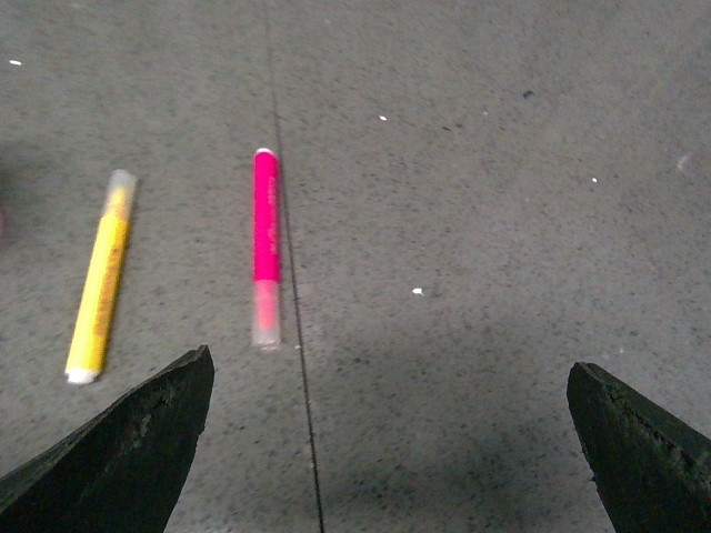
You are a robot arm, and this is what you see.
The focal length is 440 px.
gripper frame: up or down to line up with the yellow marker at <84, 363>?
Down.
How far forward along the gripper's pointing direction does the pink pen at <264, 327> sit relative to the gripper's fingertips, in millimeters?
Roughly 127 millimeters.
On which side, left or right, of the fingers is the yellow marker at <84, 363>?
left
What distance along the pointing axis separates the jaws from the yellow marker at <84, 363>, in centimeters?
Approximately 9.8 centimeters.
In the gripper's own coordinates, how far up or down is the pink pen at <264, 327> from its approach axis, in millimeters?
Down by 84 millimeters.
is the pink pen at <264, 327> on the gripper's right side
No
